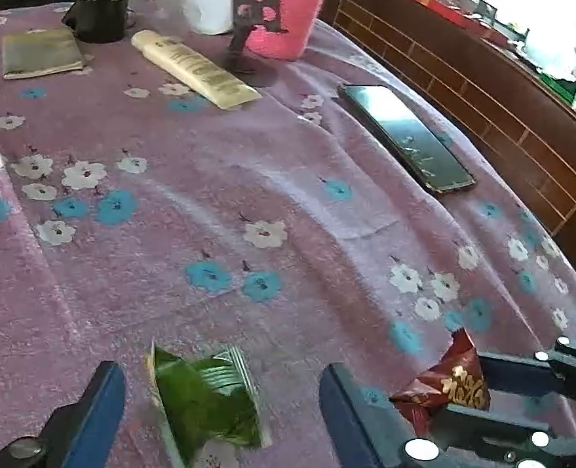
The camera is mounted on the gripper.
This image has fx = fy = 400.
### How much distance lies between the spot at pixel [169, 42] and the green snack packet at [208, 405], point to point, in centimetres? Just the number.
34.3

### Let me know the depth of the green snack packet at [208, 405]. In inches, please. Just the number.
5.1

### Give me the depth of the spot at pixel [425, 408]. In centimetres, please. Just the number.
15.1

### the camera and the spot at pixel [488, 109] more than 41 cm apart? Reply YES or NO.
YES.

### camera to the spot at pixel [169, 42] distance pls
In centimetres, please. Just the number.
35.1

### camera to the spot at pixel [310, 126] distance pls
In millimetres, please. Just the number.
344

